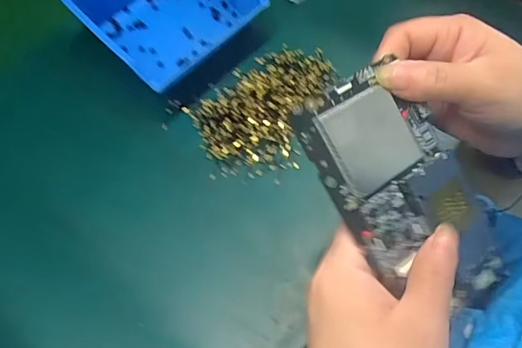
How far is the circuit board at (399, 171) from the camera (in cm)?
20.4
